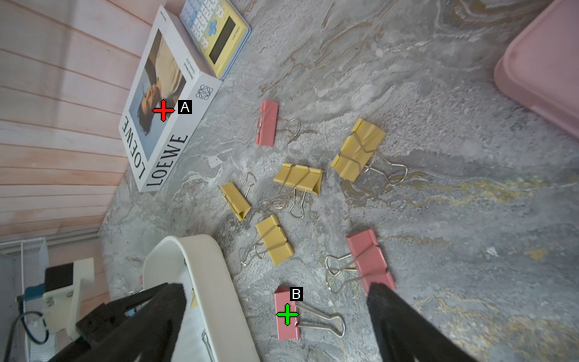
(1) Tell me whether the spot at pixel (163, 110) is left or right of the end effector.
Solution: Left
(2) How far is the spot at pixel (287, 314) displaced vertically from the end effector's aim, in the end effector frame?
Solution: Down: 0.15 metres
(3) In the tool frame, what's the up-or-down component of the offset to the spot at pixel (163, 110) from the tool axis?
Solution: Up: 0.03 metres
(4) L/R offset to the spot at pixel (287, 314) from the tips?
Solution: Right: 0.01 metres
